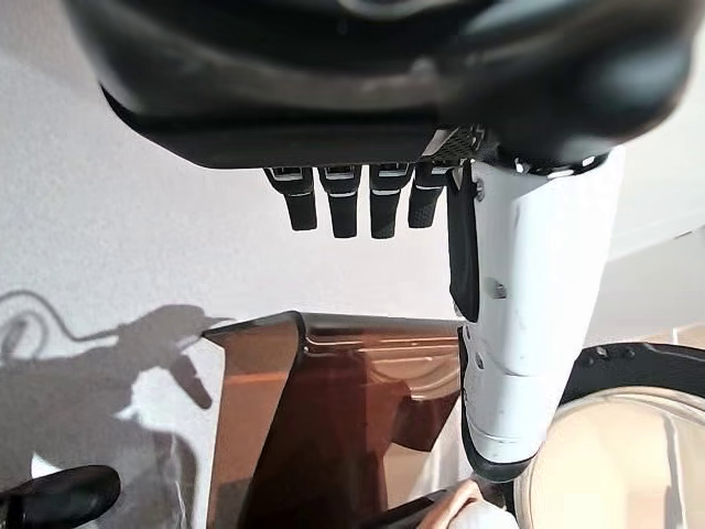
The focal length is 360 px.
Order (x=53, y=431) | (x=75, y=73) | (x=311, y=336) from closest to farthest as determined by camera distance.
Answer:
(x=311, y=336) < (x=53, y=431) < (x=75, y=73)

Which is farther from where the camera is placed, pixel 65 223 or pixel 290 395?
pixel 65 223

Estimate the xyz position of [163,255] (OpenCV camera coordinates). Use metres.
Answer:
(-0.324, -0.007, 0.581)

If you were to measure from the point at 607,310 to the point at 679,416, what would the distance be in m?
1.046

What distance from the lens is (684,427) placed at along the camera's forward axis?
39.9 cm

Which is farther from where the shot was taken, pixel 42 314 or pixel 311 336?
pixel 42 314

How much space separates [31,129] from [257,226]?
36.7 centimetres

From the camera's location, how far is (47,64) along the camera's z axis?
586 millimetres

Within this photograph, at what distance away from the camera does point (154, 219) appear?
59.3 centimetres

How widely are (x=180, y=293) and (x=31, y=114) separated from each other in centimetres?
35.7

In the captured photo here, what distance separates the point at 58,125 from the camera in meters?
0.562

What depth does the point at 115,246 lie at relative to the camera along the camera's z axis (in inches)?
21.44

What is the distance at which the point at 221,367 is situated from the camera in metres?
0.571

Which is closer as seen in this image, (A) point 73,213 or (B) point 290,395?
(B) point 290,395

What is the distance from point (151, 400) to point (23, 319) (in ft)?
0.624

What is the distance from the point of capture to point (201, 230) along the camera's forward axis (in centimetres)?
63.5

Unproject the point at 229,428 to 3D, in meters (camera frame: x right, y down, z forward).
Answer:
(-0.202, 0.260, 0.544)

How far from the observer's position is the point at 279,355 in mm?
633

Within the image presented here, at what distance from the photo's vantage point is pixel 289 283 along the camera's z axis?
702mm

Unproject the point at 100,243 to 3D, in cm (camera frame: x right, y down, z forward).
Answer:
(-39.3, -2.5, 53.4)

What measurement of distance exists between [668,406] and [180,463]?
2.058 feet

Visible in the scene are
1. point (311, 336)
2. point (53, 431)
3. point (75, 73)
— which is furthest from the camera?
point (75, 73)

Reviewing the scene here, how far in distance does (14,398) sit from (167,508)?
0.763 feet
